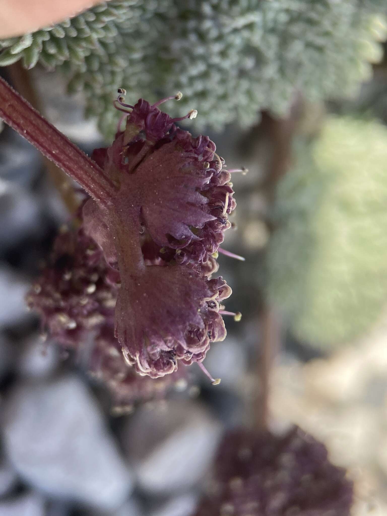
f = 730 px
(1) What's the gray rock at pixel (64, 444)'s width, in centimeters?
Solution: Maybe 0.9 centimeters.
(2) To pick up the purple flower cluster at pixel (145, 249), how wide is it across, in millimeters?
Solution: It's about 10 millimeters across.
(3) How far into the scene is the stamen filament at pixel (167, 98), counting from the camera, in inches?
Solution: Somewhere near 1.9 inches.
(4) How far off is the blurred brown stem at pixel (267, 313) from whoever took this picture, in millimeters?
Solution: Depth: 86 millimeters.
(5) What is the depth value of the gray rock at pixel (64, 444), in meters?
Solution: About 0.067 meters.
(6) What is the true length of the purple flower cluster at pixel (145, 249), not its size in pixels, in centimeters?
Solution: It measures roughly 1.7 centimeters.
